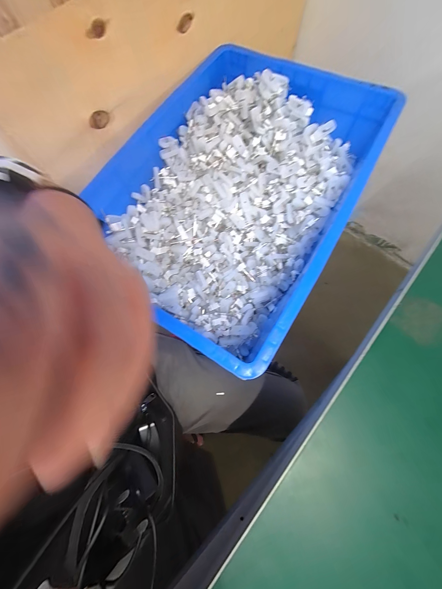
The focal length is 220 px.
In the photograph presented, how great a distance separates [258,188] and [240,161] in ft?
0.232

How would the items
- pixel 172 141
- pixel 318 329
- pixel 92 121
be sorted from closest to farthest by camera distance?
pixel 92 121 → pixel 172 141 → pixel 318 329

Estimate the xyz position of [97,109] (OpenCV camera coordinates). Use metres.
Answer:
(-0.221, -0.333, 0.389)

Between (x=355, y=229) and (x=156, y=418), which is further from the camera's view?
(x=355, y=229)

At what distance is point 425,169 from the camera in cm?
73.9

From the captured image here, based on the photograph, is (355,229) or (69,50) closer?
(69,50)

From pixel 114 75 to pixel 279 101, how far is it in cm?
31.6

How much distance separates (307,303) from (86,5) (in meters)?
1.003

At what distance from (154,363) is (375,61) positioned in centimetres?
100.0

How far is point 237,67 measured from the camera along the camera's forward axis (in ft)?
1.584

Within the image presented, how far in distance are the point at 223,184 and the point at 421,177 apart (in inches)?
30.00

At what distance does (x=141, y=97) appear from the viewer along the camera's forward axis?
1.420 feet

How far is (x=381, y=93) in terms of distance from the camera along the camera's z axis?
1.360ft

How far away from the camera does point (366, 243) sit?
1.055m

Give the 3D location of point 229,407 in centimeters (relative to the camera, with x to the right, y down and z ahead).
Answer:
(1.7, 22.0, 42.0)

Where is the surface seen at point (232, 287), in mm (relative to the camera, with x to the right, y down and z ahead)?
(26, -16, 503)

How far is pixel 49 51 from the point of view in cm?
29.7

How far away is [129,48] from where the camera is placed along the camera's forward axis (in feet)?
1.213

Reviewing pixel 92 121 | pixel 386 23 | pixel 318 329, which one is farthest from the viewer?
pixel 318 329

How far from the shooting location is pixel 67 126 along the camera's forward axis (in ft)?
1.302

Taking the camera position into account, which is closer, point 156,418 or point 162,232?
point 156,418

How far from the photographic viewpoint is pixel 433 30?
1.783 feet

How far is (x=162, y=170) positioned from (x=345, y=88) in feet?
1.329
